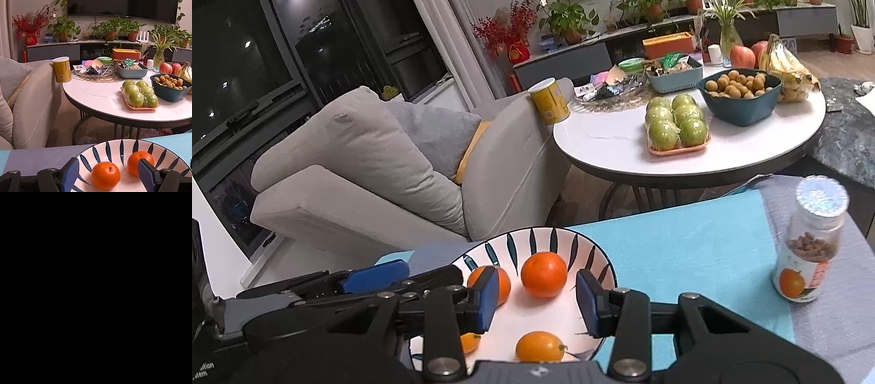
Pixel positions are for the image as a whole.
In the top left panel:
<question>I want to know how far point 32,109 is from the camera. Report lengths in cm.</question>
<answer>Somewhere near 62.9 centimetres.</answer>
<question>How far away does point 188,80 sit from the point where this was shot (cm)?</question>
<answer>It's about 77.1 centimetres away.</answer>
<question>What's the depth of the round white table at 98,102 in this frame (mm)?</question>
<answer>That's 690 millimetres.</answer>
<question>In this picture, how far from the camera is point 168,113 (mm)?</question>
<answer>Close to 627 millimetres.</answer>
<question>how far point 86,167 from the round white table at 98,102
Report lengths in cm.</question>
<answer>About 46.0 centimetres, straight-line.</answer>
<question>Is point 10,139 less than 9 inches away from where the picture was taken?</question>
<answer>Nope.</answer>
